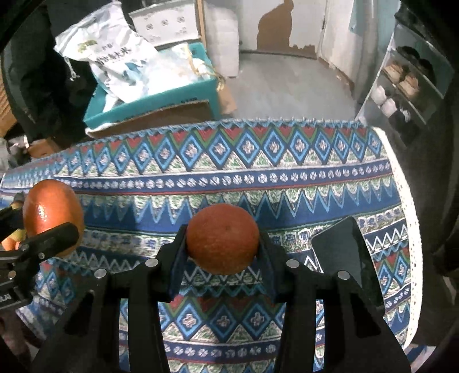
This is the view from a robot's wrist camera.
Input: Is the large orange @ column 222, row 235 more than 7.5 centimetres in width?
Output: no
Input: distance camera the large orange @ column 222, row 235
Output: 3.6 inches
